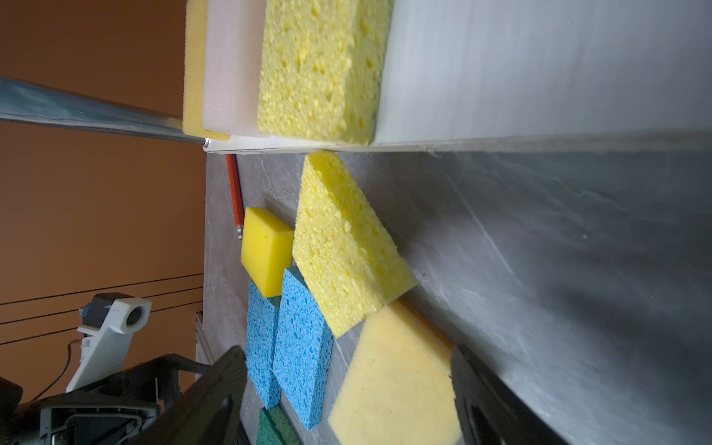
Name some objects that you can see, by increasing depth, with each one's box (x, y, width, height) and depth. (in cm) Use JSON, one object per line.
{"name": "yellow sponge", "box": [258, 0, 135, 145], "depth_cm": 9.4}
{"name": "yellow sponge", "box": [293, 151, 123, 187], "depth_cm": 11.9}
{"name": "white sponge", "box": [202, 0, 64, 137], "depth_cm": 13.5}
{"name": "yellow sponge", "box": [329, 301, 132, 144], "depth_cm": 14.3}
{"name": "yellow sponge", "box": [182, 0, 48, 141], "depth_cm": 20.8}
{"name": "blue sponge", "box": [273, 267, 61, 162], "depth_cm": 23.0}
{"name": "yellow sponge", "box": [241, 207, 53, 91], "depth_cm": 26.0}
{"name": "blue sponge", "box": [246, 280, 34, 129], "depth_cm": 29.7}
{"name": "red pencil", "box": [226, 154, 18, 85], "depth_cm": 39.7}

